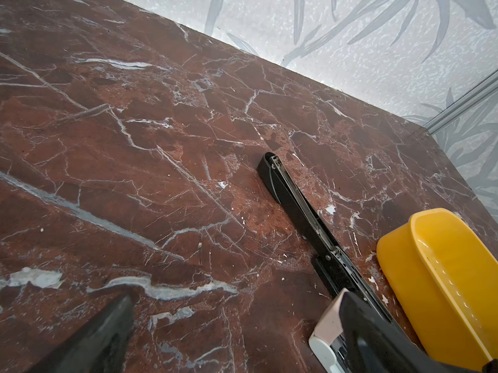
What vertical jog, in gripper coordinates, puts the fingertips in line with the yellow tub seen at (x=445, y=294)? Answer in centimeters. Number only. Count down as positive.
11.0
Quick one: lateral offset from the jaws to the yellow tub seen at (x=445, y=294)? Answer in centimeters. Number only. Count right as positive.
22.6
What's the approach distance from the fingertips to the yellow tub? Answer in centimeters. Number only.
8.7
